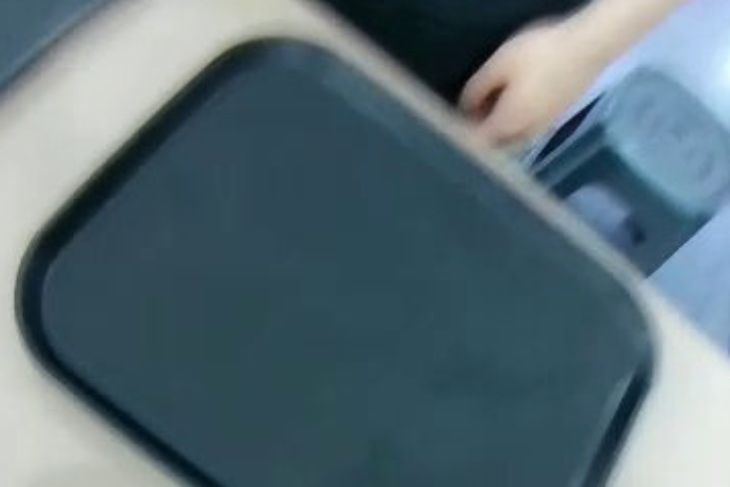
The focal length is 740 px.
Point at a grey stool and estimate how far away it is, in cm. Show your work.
Location: (645, 162)
Edge pixels: (585, 111), (709, 219)
Span in the image = √((709 − 585)² + (219 − 111)²) = 164 px
True span ≈ 27.8 cm
Depth = focal length × true span / span in the image = 740 × 27.8 / 164 = 125.4 cm
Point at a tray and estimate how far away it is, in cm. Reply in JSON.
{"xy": [291, 287], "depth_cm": 40.9}
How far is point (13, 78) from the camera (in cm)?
37.9
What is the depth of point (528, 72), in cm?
50.9
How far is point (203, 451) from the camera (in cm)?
36.5
